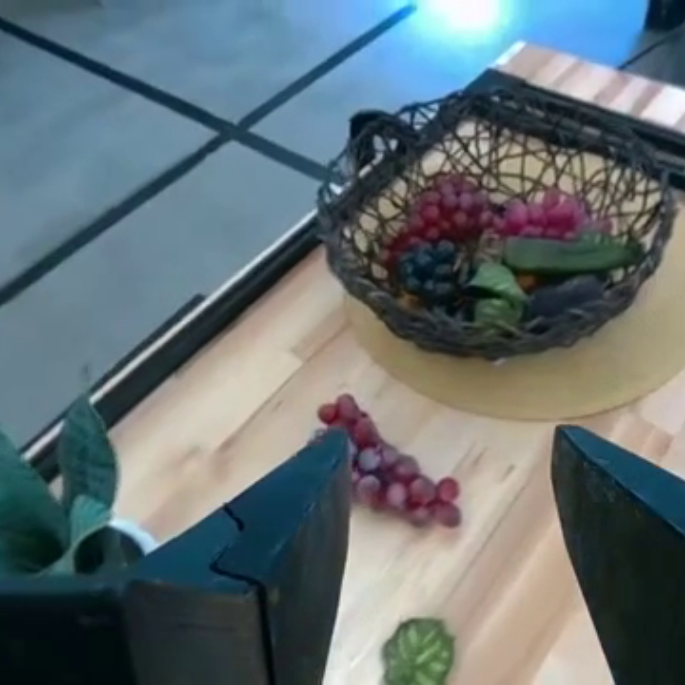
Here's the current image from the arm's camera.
### Could you estimate how far the green leaf seen at (419, 647) is from the fingertips of the gripper in m? Roughly is fine. Answer in JSON.
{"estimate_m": 0.36}

